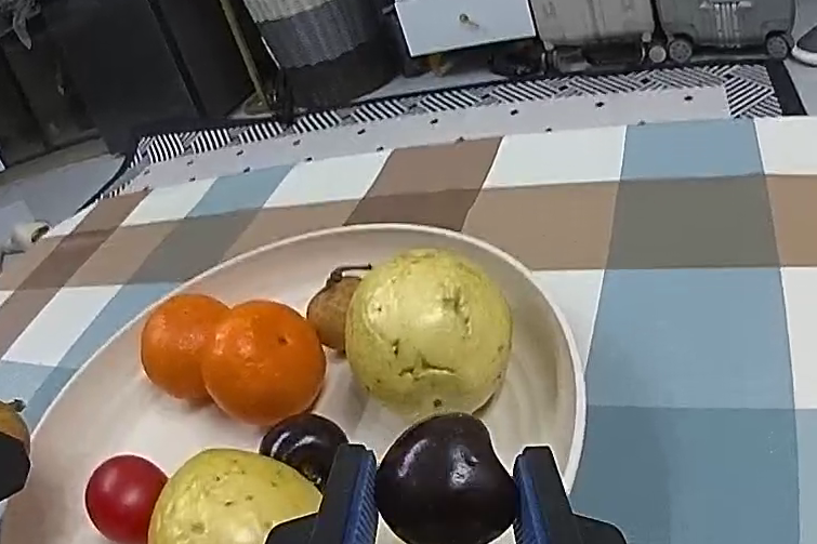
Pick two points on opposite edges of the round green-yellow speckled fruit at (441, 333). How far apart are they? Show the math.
True size: about 4.7 cm
Edges: (345, 333), (512, 333)
Size in pixels = 512 - 345 = 167 px
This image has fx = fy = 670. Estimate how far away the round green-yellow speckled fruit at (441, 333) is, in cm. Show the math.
Distance = focal length * true size / size in pixels = 670 * 4.7 / 167 = 18.9 cm
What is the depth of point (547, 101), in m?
1.528
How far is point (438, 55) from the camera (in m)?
1.822
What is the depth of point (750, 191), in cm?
25.8
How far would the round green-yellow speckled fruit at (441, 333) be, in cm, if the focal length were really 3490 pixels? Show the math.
Distance = focal length * true size / size in pixels = 3490 * 4.7 / 167 = 98.2 cm
